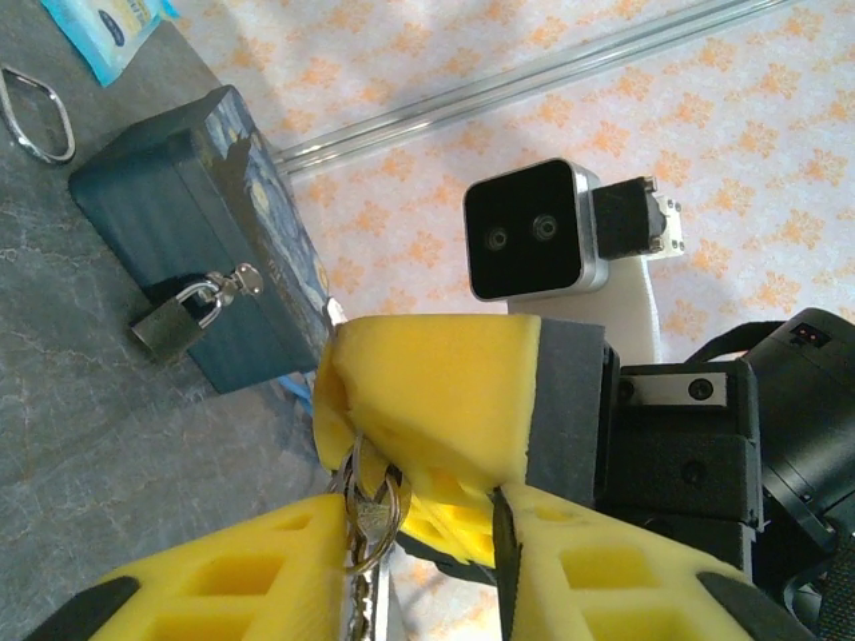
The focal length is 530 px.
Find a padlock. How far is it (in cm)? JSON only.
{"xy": [170, 327], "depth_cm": 29.4}
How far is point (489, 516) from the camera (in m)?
0.10
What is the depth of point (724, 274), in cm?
70.5
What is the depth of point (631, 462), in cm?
13.3
